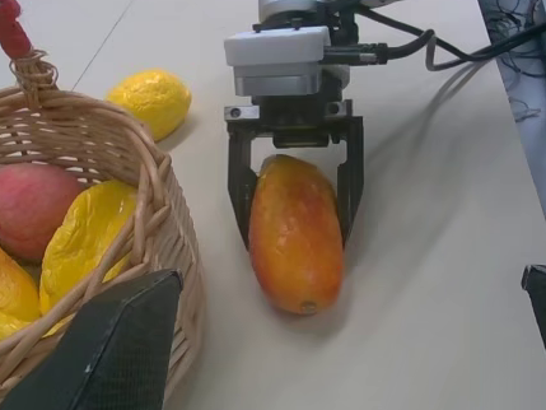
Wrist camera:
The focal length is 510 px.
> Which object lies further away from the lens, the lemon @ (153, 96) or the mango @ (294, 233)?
the lemon
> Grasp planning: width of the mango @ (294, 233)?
52mm
